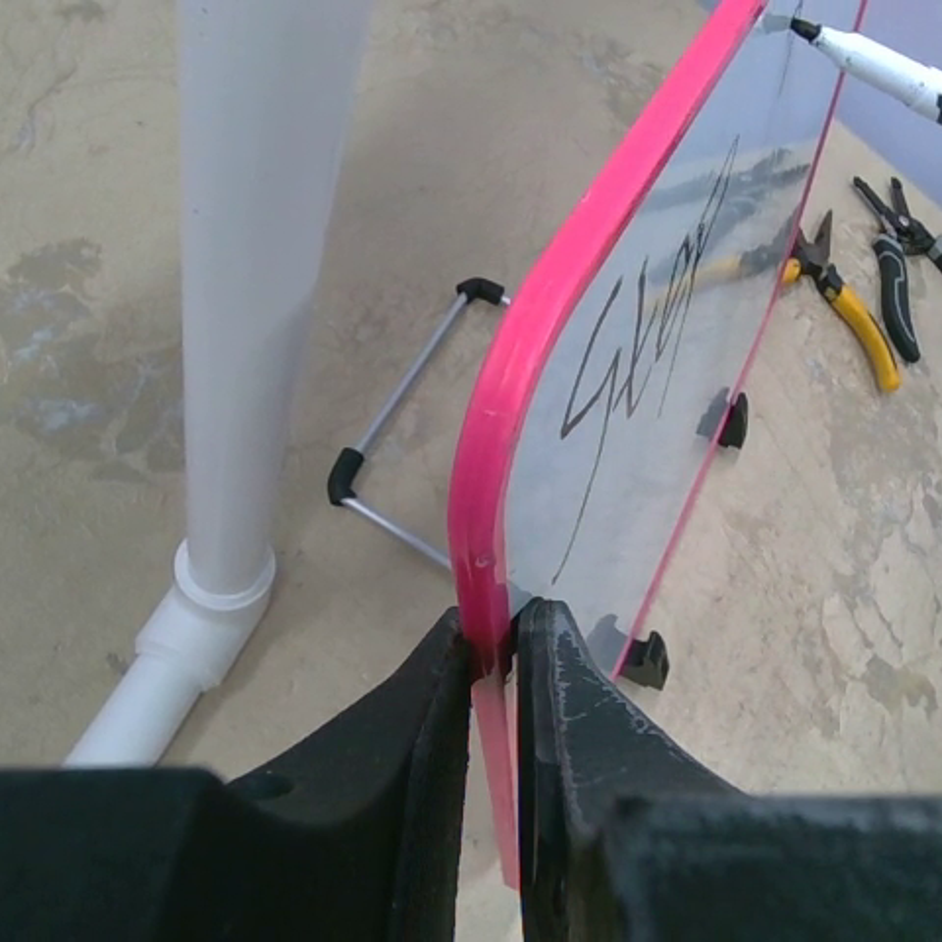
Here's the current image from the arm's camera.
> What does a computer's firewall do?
It filters network traffic to block unwanted connections.
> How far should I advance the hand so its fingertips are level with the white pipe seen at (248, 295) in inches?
2.2
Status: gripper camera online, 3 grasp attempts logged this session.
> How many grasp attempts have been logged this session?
3 grasp attempts have been logged this session.
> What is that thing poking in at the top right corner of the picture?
It's a white marker with a black tip.
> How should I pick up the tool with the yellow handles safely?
Take it by its yellow handles and keep your fingers away from the metal jaws.
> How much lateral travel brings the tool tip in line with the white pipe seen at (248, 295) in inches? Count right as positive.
-2.0
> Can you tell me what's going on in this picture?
A dark gripper is holding the edge of a pink-rimmed board with black scribbles on it, above a worn beige floor with white pipes and hand tools around.
